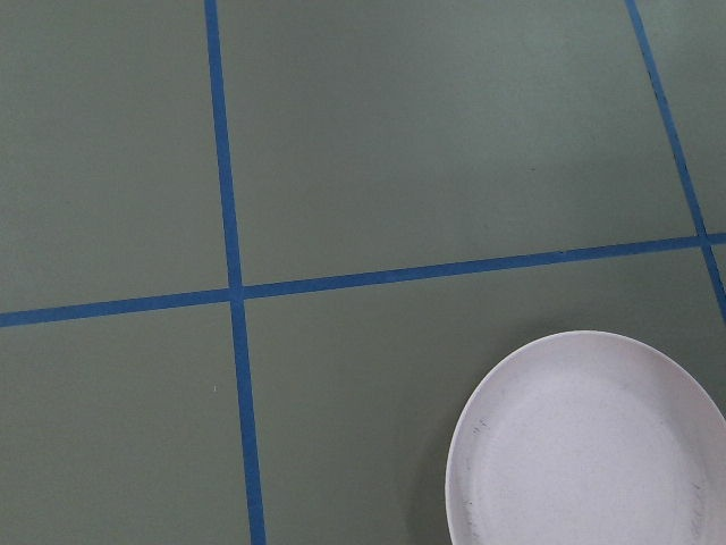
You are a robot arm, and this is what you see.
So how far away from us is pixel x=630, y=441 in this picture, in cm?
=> Its depth is about 39.5cm.
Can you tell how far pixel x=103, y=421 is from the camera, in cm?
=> Pixel x=103, y=421 sits about 36.4cm away.
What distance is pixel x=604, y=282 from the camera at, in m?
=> Looks like 0.437m.
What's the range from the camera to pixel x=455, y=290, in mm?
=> The depth is 419mm.
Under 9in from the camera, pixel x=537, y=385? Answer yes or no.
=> no
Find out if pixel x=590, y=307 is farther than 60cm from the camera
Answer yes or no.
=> no
